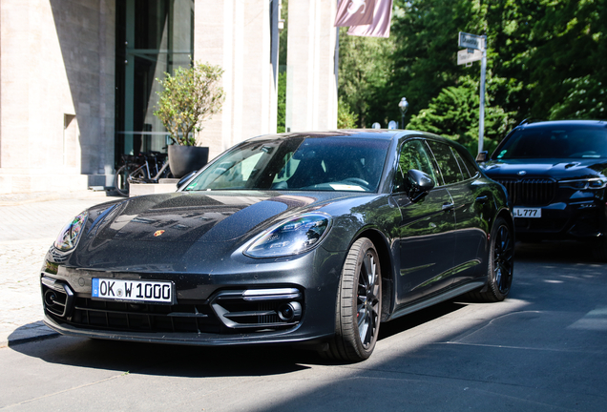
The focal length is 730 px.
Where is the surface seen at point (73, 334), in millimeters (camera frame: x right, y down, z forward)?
(-1307, 728, 4160)

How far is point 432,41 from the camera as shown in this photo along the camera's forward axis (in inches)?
1916

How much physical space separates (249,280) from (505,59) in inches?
1621

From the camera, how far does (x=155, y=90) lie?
2245 cm

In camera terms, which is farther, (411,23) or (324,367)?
(411,23)

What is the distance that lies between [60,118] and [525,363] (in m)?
16.0

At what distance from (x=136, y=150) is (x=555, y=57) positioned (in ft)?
52.4

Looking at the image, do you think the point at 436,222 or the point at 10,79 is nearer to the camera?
the point at 436,222

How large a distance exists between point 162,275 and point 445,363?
5.85ft

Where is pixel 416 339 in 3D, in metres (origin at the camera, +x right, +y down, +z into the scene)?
(0.79, 0.93, 5.11)

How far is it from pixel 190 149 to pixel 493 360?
1215 centimetres

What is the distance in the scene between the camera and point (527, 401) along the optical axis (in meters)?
3.70

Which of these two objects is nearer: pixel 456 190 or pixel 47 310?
pixel 47 310

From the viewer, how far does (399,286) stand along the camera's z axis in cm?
478

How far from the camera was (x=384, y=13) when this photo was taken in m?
22.2

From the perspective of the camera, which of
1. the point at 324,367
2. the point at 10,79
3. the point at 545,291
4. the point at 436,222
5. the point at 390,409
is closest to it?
the point at 390,409

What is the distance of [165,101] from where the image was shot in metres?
16.6

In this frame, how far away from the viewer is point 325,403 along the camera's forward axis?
3588 millimetres

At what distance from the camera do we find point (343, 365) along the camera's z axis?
4.35 meters

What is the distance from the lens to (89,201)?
16562mm

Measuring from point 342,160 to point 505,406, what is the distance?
2.16 m

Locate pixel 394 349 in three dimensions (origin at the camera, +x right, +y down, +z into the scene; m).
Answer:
(0.59, 0.94, 4.78)

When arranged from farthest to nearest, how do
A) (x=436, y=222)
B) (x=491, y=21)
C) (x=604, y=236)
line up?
(x=491, y=21), (x=604, y=236), (x=436, y=222)
